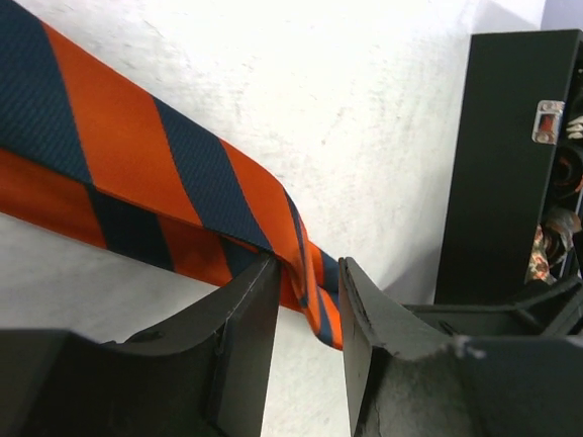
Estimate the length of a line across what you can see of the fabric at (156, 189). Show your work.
Actual size ≈ 5.0 cm
Opposite edges: (116, 251), (199, 126)
Apparent size = √((199 − 116)² + (251 − 126)²) = 150 px
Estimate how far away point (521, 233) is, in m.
0.32
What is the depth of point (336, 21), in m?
0.19
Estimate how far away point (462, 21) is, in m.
0.30
